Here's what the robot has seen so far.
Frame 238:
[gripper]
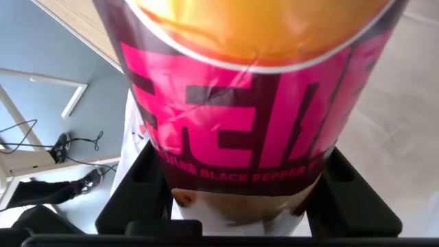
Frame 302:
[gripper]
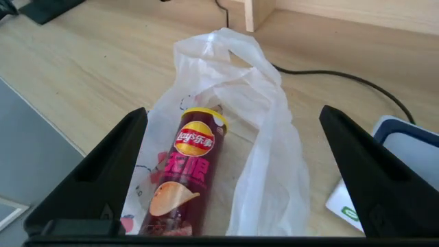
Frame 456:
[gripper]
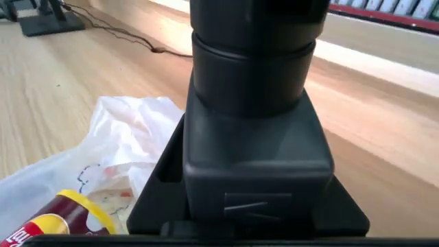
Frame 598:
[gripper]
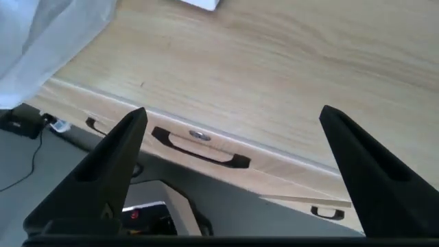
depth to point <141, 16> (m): 0.261
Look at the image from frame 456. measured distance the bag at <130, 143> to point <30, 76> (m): 0.429
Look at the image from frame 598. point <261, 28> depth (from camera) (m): 0.267
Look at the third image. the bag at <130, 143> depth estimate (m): 0.284
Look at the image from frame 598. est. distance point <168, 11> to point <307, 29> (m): 0.168
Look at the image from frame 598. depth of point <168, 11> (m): 0.266
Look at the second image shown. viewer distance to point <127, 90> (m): 0.451
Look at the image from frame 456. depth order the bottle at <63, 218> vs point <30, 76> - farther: point <30, 76>
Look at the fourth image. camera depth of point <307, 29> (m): 0.271
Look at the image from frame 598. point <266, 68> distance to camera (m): 0.253
